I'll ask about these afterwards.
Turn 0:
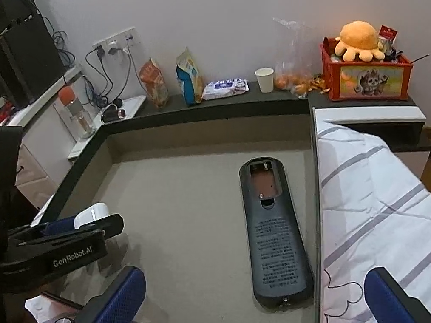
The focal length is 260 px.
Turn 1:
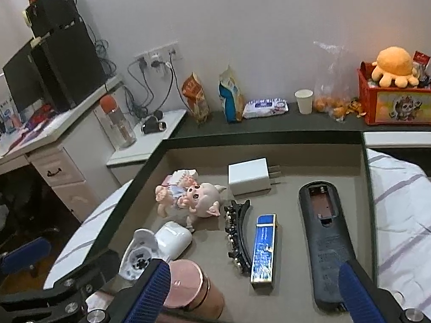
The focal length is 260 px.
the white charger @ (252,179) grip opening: 5.0 centimeters
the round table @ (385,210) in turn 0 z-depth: 22.0 centimeters
